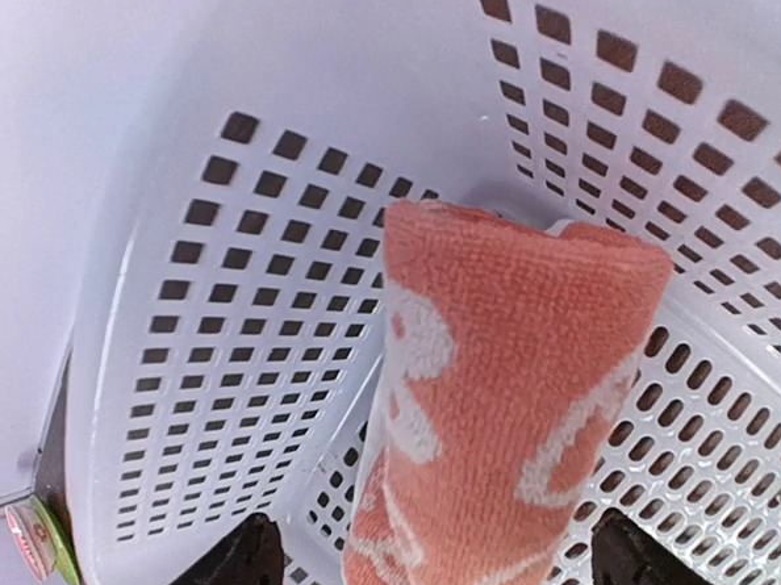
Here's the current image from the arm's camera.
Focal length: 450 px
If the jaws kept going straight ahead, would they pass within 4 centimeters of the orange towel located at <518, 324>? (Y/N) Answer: N
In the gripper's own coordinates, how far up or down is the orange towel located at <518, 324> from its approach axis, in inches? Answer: 2.0 inches up
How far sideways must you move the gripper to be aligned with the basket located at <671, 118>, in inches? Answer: 1.5 inches right
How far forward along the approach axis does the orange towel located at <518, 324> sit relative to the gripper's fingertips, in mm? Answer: Around 10 millimeters
